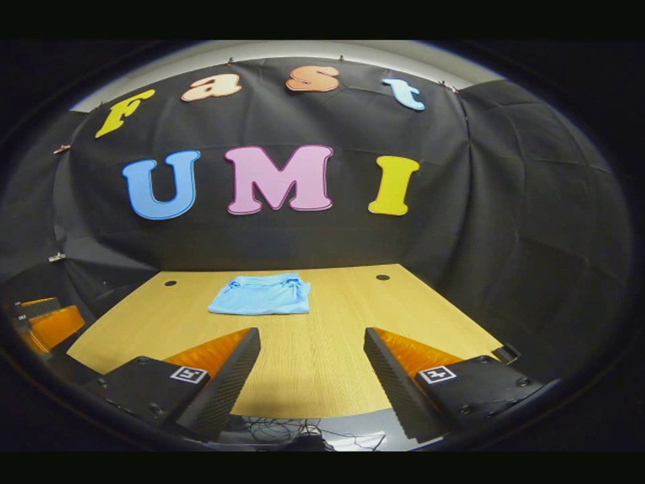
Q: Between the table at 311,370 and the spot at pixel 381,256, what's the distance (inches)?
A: 14.5 in
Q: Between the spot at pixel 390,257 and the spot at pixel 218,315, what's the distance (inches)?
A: 16.5 in
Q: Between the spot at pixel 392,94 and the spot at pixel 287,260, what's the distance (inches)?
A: 19.5 in
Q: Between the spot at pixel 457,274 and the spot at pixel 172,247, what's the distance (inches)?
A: 29.5 in
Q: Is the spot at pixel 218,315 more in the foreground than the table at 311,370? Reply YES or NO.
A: NO
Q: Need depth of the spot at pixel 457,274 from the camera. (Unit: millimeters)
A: 524 mm
